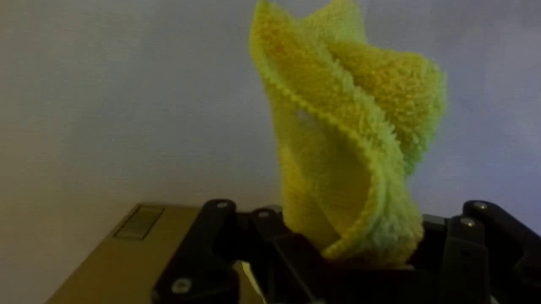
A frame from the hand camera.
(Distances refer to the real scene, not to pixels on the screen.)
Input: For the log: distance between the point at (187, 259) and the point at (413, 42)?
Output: 36.4 centimetres
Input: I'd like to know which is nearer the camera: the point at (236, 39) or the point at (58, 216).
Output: the point at (236, 39)
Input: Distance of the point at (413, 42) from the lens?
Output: 35.9 centimetres
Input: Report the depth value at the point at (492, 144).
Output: 40.1 centimetres
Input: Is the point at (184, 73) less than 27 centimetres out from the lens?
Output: no
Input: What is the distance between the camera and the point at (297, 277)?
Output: 8.6 centimetres
